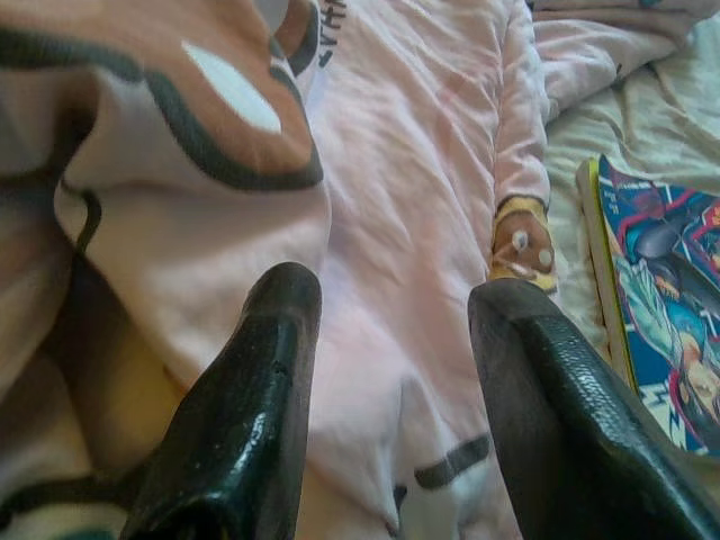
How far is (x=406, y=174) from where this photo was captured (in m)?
0.261

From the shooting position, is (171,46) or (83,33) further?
(171,46)

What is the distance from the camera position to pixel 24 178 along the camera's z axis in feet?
0.460

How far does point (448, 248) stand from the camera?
0.252 metres

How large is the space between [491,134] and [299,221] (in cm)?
18.0

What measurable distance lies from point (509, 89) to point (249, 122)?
23.1 centimetres

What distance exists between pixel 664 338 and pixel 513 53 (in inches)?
8.68

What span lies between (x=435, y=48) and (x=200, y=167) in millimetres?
244

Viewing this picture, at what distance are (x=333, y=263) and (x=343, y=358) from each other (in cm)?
5.7

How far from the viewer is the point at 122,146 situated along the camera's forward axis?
134 mm

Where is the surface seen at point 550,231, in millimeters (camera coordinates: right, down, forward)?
(123, -24, 291)

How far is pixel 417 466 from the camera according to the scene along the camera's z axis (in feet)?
0.644

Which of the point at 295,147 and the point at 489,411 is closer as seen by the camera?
the point at 489,411

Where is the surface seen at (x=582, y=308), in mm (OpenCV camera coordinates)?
(139, 26, 283)

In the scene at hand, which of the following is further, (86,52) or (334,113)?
(334,113)

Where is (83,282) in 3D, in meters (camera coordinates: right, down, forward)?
(-0.101, 0.005, 0.166)

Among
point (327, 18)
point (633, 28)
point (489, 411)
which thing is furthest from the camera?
point (633, 28)

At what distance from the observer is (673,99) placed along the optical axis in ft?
1.450

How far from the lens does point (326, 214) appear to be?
19.3 cm

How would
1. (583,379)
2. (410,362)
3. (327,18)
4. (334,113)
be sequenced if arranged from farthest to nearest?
(327,18)
(334,113)
(410,362)
(583,379)

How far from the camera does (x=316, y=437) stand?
16.2cm

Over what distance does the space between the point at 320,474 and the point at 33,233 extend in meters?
0.126

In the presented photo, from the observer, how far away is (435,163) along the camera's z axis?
272 mm
